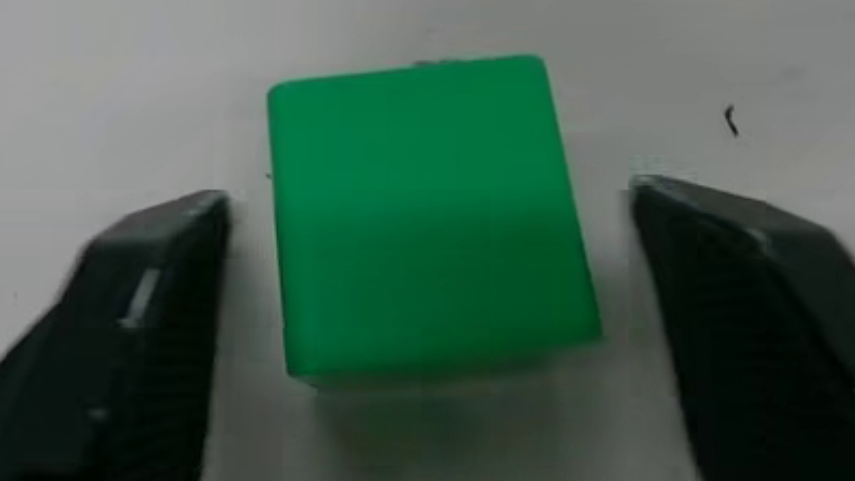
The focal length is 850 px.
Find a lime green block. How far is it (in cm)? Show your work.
Location: (426, 214)
Opposite edges: (277, 239), (572, 201)
Size in the image = sqrt((572 - 277)^2 + (239 - 201)^2) = 297 px
Actual size ≈ 3.0 cm
Distance from the camera = focal length * actual size / size in the image = 850 * 3.0 / 297 = 8.6 cm
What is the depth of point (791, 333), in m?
0.07
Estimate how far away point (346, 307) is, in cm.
8.0
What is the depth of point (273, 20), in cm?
11.2
